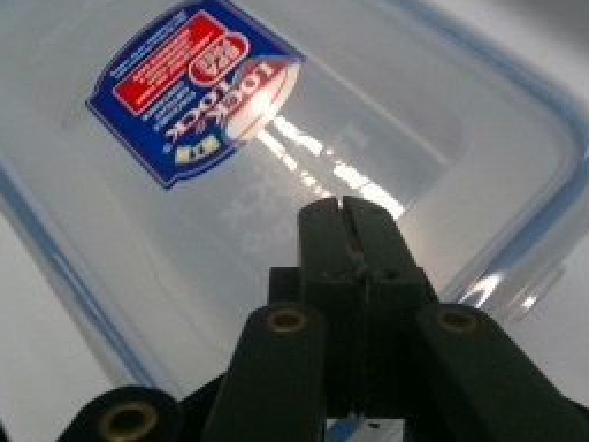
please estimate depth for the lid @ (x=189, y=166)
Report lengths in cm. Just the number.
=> 13.2
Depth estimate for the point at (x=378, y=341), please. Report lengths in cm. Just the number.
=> 7.7
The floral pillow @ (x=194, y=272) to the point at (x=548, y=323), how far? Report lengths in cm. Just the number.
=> Not in this picture
